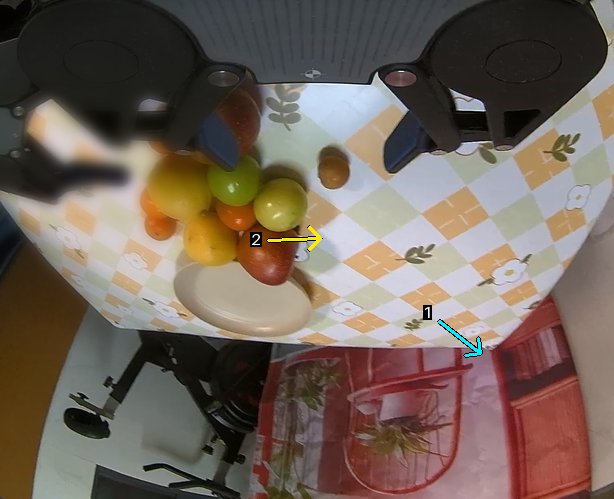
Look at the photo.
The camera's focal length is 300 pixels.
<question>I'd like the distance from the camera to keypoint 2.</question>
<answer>33 centimeters.</answer>
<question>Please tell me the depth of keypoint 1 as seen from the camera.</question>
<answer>70 centimeters or so.</answer>
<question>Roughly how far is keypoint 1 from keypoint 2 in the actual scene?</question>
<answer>Around 67 centimeters.</answer>
